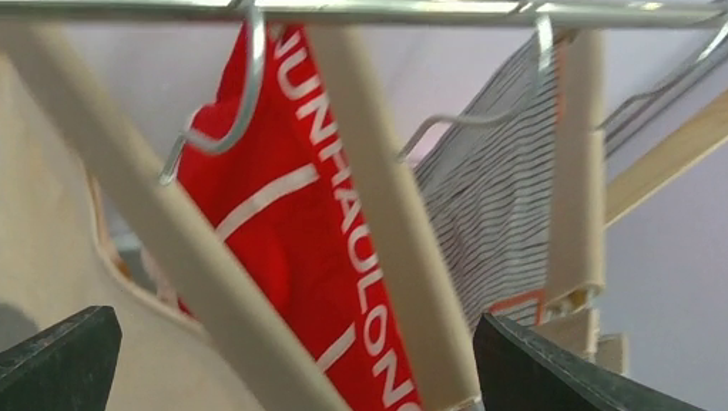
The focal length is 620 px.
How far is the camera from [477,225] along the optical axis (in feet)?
1.284

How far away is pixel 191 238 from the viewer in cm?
18.9

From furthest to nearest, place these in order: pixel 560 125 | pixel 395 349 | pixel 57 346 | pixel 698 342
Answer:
1. pixel 698 342
2. pixel 560 125
3. pixel 395 349
4. pixel 57 346

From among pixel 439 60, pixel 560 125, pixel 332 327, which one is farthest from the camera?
pixel 439 60

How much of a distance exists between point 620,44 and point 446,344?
27.28 inches

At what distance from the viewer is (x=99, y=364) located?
0.417 ft

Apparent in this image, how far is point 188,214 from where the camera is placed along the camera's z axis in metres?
0.190

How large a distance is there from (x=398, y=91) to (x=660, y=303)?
1.803ft

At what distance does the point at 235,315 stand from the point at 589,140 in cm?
20.8

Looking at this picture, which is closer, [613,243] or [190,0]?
[190,0]

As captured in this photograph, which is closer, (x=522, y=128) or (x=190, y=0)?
(x=190, y=0)

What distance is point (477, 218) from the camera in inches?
15.55

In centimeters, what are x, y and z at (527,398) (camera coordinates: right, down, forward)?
(3.0, 3.6, 11.5)

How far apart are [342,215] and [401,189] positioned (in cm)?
7.7

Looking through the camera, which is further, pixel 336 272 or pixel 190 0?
pixel 336 272

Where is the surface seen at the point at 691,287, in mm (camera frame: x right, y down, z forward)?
(466, 120, 920)

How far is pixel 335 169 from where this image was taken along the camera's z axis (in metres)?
0.320

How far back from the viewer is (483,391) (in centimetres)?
14.2

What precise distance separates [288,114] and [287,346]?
17.0cm

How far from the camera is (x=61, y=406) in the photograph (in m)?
0.107

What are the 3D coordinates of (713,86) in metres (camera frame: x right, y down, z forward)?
(0.467, -0.159, 0.888)

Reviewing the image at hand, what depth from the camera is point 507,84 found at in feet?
1.472

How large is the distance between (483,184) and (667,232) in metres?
0.653
